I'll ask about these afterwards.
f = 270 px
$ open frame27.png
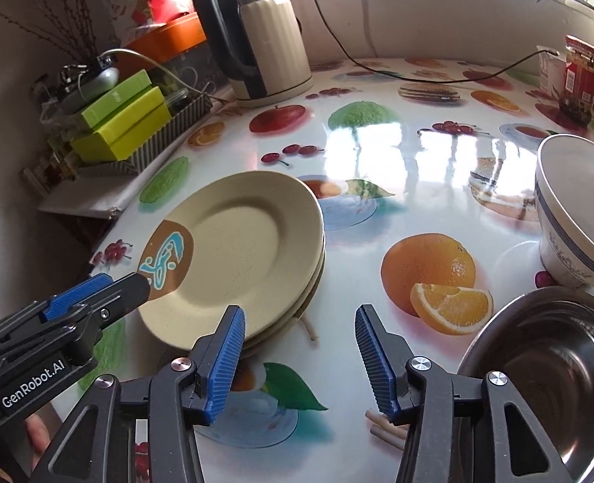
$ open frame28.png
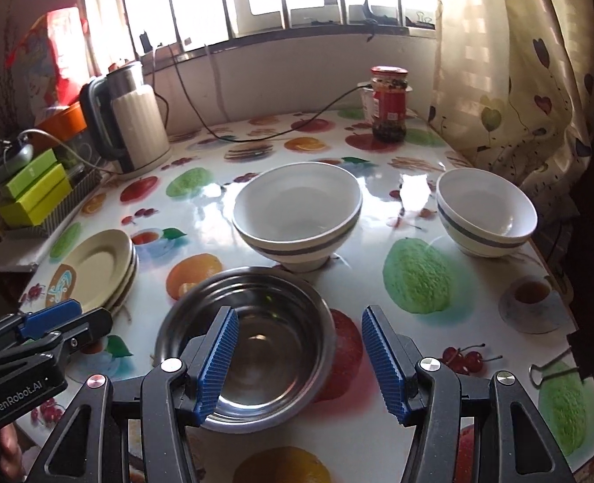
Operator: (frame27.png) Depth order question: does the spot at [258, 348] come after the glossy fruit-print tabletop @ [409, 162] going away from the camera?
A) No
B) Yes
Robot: A
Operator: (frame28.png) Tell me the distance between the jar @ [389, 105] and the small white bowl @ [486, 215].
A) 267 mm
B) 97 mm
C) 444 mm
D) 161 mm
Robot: A
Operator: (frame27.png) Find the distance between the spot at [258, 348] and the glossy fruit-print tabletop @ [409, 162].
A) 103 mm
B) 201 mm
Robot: B
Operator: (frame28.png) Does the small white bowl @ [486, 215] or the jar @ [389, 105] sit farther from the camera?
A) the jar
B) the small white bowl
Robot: A
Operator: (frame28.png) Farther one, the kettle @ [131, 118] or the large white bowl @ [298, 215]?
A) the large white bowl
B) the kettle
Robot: B
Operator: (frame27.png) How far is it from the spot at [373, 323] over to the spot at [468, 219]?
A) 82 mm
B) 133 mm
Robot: B
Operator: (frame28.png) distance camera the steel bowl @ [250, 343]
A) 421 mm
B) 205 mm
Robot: B
